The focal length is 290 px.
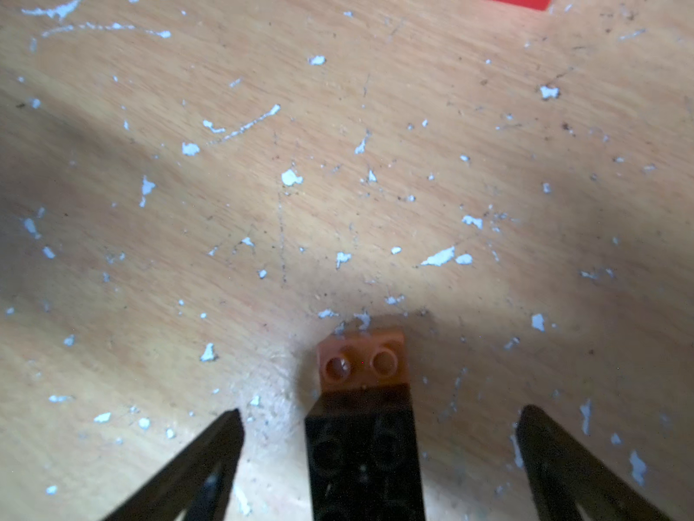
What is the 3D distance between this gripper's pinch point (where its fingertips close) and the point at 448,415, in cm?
3.8

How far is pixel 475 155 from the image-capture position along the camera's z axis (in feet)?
0.397

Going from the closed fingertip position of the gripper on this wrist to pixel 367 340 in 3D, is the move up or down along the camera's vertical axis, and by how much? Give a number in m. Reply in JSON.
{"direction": "up", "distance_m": 0.023}

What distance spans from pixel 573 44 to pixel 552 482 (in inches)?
6.18

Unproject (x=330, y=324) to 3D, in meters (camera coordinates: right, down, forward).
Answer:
(-0.006, 0.025, 0.125)

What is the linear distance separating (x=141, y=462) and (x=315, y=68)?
0.178 metres

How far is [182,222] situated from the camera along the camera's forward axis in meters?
0.139

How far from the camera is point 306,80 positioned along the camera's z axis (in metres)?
0.136

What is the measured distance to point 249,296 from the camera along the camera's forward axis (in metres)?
0.132

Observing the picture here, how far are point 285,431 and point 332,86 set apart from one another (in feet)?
0.465

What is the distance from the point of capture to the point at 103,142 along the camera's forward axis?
0.489 ft

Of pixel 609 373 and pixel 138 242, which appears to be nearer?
pixel 609 373

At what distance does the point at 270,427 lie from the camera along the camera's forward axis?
12.5cm

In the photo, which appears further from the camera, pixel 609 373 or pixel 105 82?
pixel 105 82

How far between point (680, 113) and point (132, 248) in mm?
244

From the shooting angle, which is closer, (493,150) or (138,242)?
(493,150)

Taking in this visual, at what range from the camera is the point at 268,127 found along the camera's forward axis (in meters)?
0.137

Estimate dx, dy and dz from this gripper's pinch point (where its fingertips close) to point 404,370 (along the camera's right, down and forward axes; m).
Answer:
(0.012, -0.013, 0.009)

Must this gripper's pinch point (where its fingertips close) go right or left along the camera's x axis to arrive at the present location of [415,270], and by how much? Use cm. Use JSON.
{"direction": "right", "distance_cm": 2.0}

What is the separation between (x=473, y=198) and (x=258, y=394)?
12.0 cm

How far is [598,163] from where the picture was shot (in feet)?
0.369

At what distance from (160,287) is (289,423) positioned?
80mm

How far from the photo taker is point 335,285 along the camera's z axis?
126 millimetres

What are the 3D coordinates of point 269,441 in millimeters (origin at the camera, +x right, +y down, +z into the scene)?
(-31, 70, 125)

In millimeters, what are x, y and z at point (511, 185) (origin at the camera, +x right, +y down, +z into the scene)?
(70, -30, 118)
